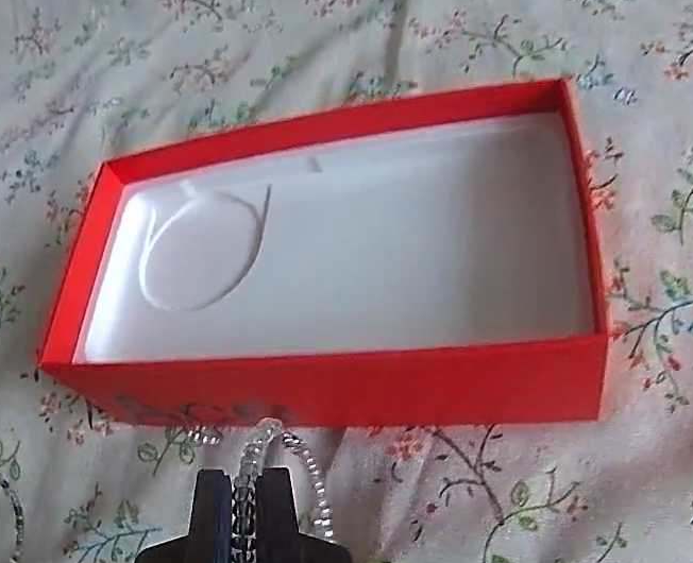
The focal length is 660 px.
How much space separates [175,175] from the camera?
0.248 meters

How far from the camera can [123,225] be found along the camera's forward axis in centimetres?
24.7

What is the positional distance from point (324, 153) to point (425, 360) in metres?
0.094

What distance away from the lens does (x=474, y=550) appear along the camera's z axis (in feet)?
0.587

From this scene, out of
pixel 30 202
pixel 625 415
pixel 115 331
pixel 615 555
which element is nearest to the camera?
pixel 615 555

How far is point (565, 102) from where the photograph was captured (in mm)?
188

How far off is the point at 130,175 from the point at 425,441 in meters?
0.154

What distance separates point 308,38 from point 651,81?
0.628 feet

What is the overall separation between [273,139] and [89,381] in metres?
0.107

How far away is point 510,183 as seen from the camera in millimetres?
201

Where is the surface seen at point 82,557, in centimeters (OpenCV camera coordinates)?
(-9.6, 10.3, 21.4)

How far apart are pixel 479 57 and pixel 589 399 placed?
0.174m

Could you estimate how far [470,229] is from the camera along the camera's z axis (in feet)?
0.658

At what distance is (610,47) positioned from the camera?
0.884 ft

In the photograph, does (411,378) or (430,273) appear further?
(430,273)

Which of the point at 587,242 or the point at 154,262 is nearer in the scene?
the point at 587,242

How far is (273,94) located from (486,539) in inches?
9.16

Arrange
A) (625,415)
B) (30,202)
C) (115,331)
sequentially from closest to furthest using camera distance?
(625,415) < (115,331) < (30,202)

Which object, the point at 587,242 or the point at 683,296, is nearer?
the point at 587,242

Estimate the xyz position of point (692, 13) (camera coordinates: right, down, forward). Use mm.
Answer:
(182, -138, 284)

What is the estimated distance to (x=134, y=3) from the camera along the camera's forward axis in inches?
17.35

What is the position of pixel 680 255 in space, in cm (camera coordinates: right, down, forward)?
(12.1, -1.1, 21.4)

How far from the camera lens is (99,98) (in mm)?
370
